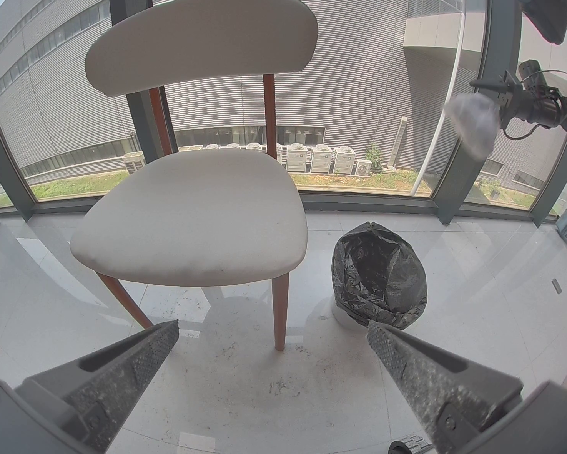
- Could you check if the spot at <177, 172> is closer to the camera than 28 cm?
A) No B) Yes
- A)
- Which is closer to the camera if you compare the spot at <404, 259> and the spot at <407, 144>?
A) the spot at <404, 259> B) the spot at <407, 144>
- A)
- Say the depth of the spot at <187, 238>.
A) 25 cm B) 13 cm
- A)
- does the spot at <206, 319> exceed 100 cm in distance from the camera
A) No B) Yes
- A)
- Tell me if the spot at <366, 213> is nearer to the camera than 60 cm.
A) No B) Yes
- A)
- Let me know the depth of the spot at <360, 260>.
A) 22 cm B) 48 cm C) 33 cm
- B)
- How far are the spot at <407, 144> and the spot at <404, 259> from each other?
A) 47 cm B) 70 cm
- B)
